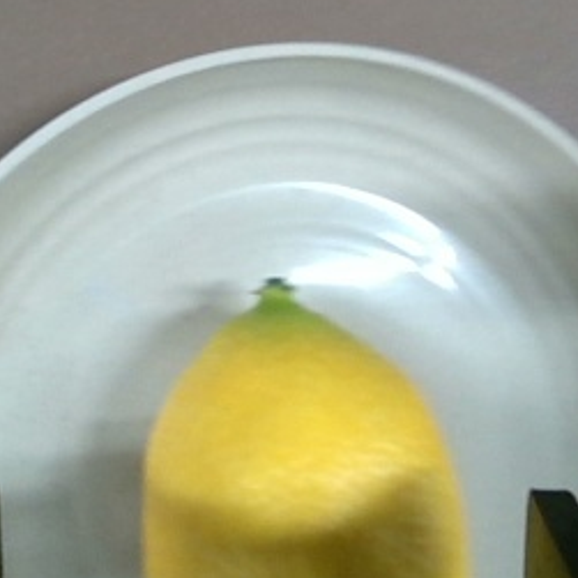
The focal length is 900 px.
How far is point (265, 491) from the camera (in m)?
0.155
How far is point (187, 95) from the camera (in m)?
0.195
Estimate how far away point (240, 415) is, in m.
0.163
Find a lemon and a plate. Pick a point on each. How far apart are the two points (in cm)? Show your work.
Lemon: at (302, 530), depth ≈ 15.2 cm
Plate: at (544, 254), depth ≈ 22.8 cm
Difference across the image ≈ 7.3 cm
Depth difference = 22.8 − 15.2 = 7.6 cm
Distance = √(difference across the image² + depth difference²) = √(7.3² + 7.6²) = 10.5 cm
